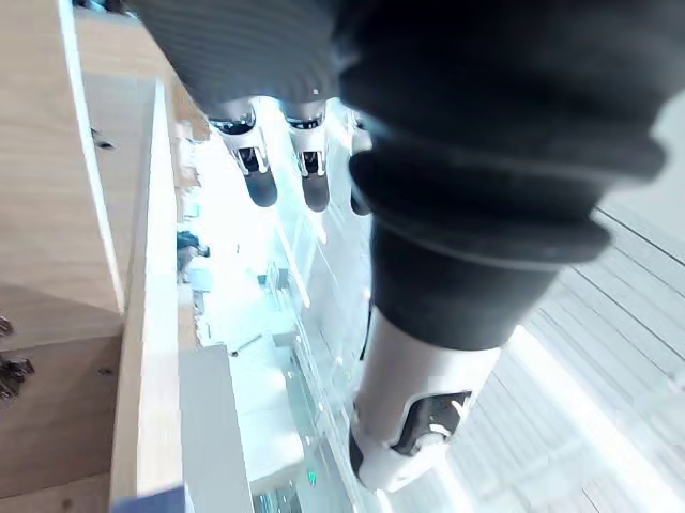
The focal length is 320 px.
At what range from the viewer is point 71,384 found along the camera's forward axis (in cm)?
32.9

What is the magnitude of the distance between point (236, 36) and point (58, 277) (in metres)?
0.289

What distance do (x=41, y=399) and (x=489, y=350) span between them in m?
0.445

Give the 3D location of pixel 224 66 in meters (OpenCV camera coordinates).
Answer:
(-0.035, -0.054, 0.089)

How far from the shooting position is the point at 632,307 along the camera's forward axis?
56.08 inches

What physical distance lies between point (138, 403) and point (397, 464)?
0.775 feet

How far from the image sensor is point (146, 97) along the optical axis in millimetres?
728

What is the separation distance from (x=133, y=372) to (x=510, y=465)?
95.28 inches

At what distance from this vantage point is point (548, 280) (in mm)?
61

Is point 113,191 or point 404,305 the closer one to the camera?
point 404,305

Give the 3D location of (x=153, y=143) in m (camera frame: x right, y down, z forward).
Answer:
(-0.364, -0.224, 0.597)

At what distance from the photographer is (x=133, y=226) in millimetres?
419

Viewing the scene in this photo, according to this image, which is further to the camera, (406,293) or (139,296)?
(139,296)

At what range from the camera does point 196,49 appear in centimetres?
8.4

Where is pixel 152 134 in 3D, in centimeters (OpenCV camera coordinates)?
(-37.7, -24.9, 61.6)

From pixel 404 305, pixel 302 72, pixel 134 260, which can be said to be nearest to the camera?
pixel 404 305

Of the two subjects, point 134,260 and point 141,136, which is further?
point 141,136

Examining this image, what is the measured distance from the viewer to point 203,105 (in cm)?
10.9

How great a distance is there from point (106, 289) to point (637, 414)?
199.2cm

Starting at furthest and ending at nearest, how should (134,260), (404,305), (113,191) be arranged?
(113,191)
(134,260)
(404,305)

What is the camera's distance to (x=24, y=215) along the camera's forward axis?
9.22 inches

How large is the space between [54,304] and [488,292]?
1.156 ft

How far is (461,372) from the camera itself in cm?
7.4
